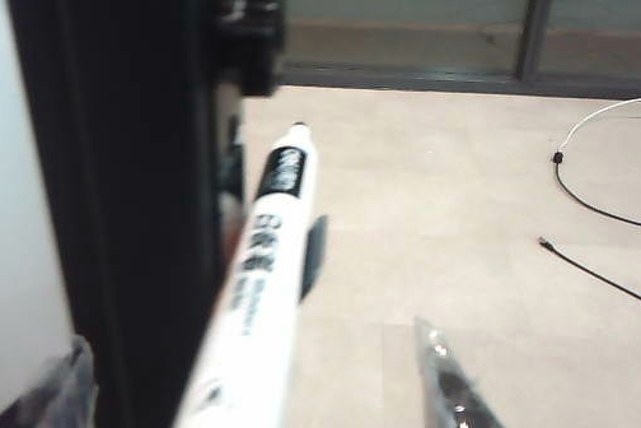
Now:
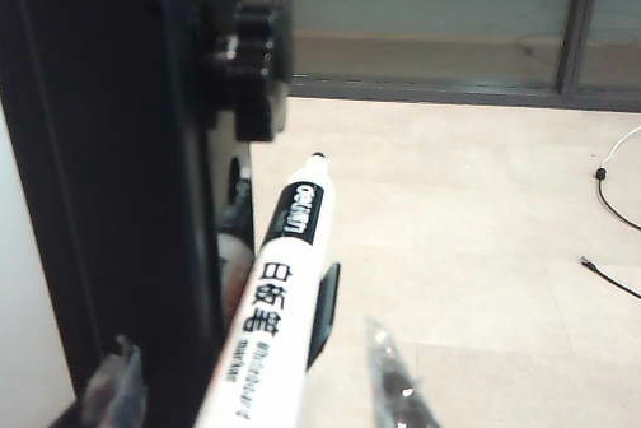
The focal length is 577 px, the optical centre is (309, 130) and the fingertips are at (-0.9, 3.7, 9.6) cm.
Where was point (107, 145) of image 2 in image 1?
[125, 99]
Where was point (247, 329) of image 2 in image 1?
[245, 269]
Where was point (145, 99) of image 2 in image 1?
[163, 55]
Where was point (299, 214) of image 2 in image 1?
[287, 173]
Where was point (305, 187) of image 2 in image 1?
[291, 151]
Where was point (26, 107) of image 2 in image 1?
[49, 76]
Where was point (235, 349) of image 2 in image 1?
[235, 286]
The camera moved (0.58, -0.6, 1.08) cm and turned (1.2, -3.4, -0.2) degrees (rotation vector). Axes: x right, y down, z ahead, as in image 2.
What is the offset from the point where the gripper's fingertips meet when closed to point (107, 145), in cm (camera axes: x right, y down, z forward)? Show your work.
In image 1: (125, 99)
Lens distortion: small
With the camera's turn undone = (125, 99) rotated by (-1.2, 3.4, 0.2) degrees = (162, 111)
Disparity in x = 162 - 107 = 55 px
Pixels from centre = 162 - 309 = -147 px
Depth = (focal length * move right - pixels from centre * move ahead) / disparity = (577 * 0.58 - (-147) * 1.08) / 55 = (334.66 - (-158.76)) / 55 = 493.42 / 55 = 9.0 cm
Right of the camera = (x - centre x) * depth / focal length = (107 - 309) * 9.0 / 577 = -3.2 cm
Down from the camera = (y - centre y) * depth / focal length = (145 - 130) * 9.0 / 577 = 0.2 cm
From the fingertips = (right, down, depth) - fingertips = (-3.2, 0.2, 9.0) - (-0.9, 3.7, 9.6) = (-2.3, -3.5, -0.6) cm
Between the fingers? no
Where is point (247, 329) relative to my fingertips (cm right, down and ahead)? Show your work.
In image 1: (245, 269)
Lens distortion: small
With the camera's turn undone = (245, 269) rotated by (-1.2, 3.4, 0.2) degrees = (279, 281)
Disparity in y = 281 - 329 = -48 px
Pixels from centre = 281 - 130 = 151 px
Depth = (focal length * move down - pixels from centre * move ahead) / disparity = (577 * (-0.6) - 151 * 1.08) / (-48) = (-346.2 - 163.08) / (-48) = -509.28 / (-48) = 10.6 cm
Right of the camera = (x - centre x) * depth / focal length = (247 - 309) * 10.6 / 577 = -1.1 cm
Down from the camera = (y - centre y) * depth / focal length = (329 - 130) * 10.6 / 577 = 3.7 cm
From the fingertips = (right, down, depth) - fingertips = (-1.1, 3.7, 10.6) - (-0.9, 3.7, 9.6) = (-0.2, 0.0, 1.0) cm
Between the fingers? maybe
